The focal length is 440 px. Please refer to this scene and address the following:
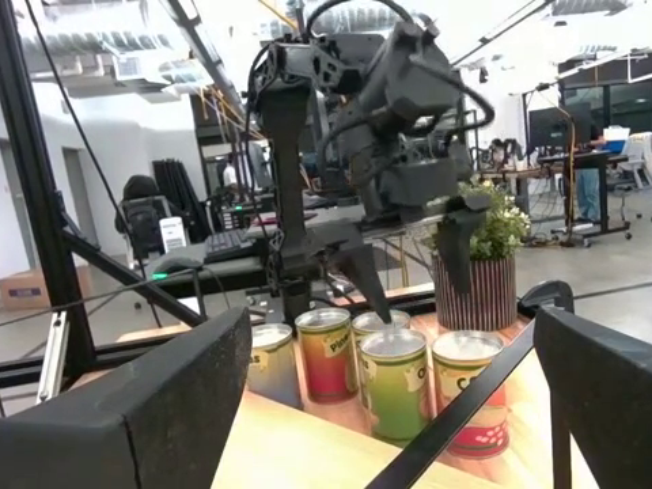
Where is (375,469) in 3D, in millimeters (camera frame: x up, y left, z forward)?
(-170, -38, 328)

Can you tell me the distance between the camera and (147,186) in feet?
11.81

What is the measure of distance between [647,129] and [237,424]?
21.093ft

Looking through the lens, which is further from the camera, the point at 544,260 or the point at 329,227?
the point at 544,260

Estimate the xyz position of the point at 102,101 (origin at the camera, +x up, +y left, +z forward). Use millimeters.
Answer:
(1582, 2453, 5035)

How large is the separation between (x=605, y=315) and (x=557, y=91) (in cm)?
347.3

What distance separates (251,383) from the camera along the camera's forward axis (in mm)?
493

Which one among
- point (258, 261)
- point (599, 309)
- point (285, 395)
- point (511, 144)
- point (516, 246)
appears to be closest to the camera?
point (285, 395)

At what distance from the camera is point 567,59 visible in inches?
196.83

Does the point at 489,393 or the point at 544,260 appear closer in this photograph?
the point at 489,393

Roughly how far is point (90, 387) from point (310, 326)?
462 mm

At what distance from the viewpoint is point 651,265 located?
339.0 centimetres

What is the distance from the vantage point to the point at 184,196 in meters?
4.15

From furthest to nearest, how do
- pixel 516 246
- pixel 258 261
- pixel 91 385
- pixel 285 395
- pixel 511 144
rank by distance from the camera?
pixel 511 144, pixel 258 261, pixel 516 246, pixel 285 395, pixel 91 385

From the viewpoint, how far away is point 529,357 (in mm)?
563

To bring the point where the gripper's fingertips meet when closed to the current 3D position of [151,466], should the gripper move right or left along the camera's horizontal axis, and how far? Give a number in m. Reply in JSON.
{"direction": "left", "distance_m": 0.045}

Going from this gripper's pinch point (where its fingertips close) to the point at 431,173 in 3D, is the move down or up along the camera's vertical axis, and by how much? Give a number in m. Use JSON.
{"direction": "up", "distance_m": 0.077}

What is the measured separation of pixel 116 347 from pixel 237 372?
79.6 centimetres

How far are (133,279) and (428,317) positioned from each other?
503 mm

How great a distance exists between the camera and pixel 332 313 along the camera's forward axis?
1.832 feet

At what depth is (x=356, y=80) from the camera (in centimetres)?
40.4

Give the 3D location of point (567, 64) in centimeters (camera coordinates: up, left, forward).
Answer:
(216.8, -290.0, 505.1)

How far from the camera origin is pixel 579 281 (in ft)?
10.60

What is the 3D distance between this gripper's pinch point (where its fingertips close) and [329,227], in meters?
0.27

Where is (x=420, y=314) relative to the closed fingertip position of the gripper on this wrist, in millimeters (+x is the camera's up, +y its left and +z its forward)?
(-108, -153, 680)

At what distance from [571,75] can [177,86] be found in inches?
181.42

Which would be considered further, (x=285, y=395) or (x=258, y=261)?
(x=258, y=261)
